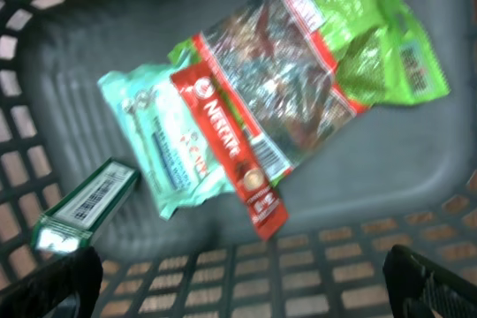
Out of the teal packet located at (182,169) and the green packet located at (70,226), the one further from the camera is the teal packet.
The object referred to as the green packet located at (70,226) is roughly 3.8 in long.
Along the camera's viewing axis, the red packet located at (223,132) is 8.8 in out.
